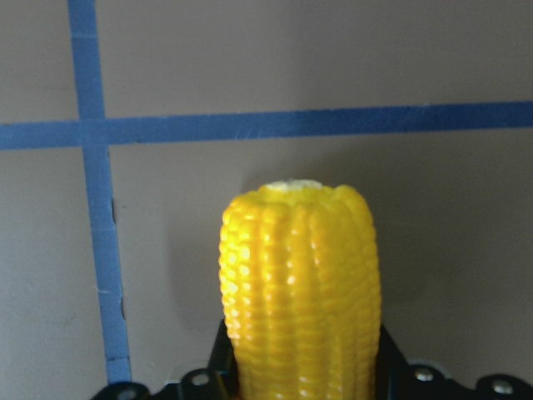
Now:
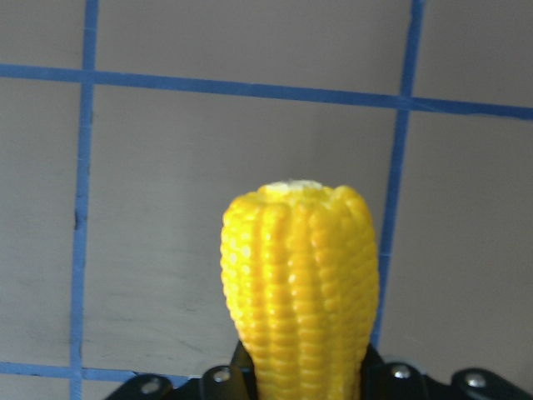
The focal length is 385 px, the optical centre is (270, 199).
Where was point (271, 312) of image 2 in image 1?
moved
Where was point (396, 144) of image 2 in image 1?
out of view
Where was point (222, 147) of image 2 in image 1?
hidden
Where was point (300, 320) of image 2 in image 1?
moved
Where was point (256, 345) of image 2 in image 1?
moved
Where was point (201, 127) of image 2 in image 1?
hidden
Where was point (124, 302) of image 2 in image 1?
out of view
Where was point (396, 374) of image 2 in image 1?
on the gripper
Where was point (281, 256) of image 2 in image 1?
moved
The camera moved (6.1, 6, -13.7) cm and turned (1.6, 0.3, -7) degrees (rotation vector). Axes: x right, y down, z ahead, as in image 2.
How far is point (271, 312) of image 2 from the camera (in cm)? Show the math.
Match in image 1: it moved, so can't triangulate
Estimated depth ~ 10.8 cm
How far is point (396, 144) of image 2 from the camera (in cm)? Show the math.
Match in image 1: out of view, so can't triangulate
Estimated depth ~ 28.4 cm
